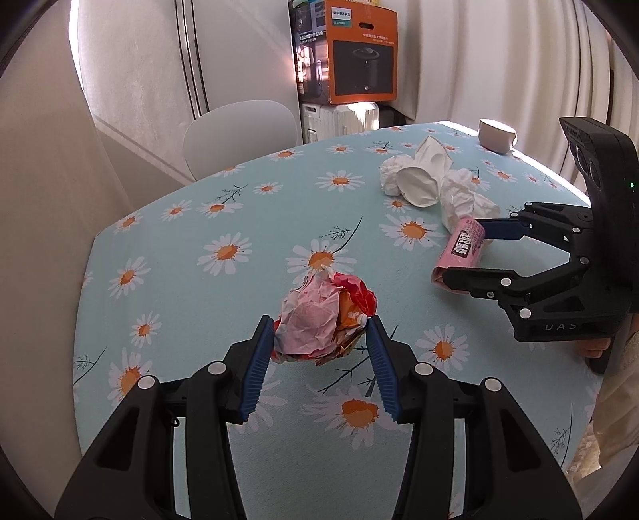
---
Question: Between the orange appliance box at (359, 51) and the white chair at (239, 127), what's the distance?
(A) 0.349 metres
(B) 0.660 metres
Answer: (B)

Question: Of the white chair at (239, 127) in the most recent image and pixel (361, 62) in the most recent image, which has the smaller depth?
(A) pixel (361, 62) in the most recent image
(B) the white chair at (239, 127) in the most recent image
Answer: (B)

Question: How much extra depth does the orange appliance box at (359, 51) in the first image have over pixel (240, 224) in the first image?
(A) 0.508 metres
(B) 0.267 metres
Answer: (A)

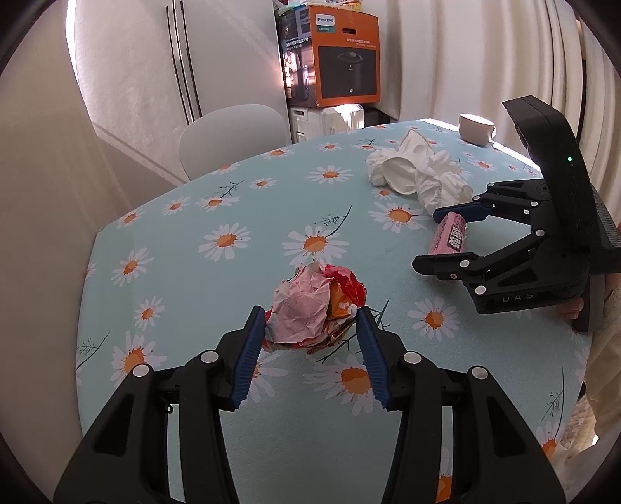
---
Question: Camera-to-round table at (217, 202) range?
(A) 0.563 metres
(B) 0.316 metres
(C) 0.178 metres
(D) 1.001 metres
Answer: (B)

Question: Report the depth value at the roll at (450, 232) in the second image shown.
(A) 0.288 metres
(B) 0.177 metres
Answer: (B)

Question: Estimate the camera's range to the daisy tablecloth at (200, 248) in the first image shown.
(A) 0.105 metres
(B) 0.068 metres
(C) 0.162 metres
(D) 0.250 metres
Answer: (D)

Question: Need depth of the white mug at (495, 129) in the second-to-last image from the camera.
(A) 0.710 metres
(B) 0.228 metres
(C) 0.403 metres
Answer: (C)

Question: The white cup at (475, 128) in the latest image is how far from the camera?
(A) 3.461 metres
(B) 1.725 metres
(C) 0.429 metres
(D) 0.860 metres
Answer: (C)

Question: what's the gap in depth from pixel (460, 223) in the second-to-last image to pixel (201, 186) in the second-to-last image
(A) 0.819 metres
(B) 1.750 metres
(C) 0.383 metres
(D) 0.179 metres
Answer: (D)

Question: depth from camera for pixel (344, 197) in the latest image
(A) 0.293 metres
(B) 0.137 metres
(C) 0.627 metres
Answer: (A)

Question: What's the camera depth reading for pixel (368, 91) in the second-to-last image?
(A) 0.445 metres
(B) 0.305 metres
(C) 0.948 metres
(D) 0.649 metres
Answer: (C)

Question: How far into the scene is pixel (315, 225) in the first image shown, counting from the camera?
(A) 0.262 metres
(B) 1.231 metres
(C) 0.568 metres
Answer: (A)

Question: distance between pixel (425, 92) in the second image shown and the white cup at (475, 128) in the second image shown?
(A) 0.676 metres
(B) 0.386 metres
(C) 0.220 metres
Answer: (A)

